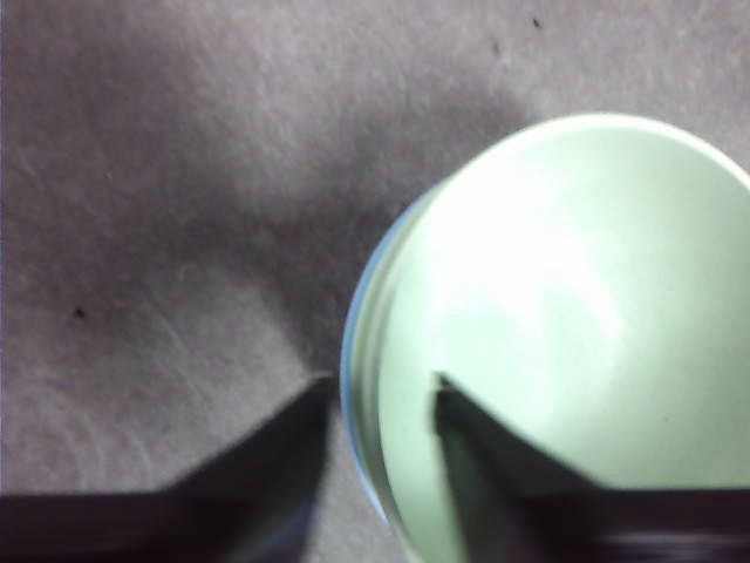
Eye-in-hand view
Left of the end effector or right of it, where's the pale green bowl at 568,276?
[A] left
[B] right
B
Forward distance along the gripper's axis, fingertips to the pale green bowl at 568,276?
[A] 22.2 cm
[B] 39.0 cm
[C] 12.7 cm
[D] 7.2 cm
D
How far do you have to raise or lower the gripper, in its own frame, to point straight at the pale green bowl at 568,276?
0.4 cm up.
